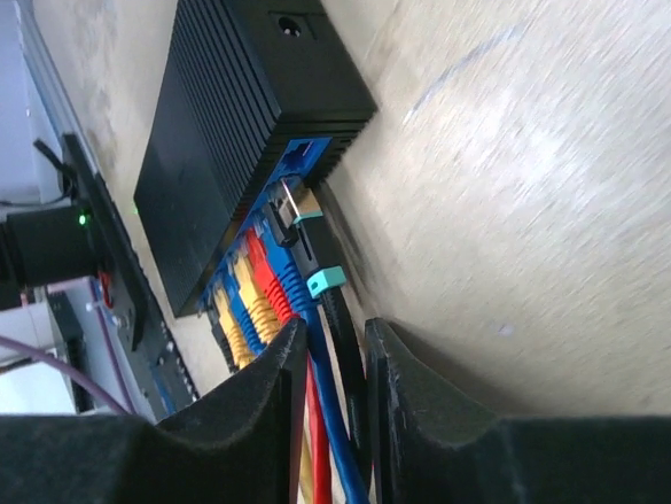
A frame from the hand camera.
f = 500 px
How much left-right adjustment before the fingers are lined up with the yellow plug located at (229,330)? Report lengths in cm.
4.3cm to the left.
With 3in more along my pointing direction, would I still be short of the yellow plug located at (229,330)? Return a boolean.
False
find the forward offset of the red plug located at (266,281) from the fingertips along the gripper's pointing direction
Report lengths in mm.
27mm.
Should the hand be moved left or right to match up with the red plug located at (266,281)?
Left.
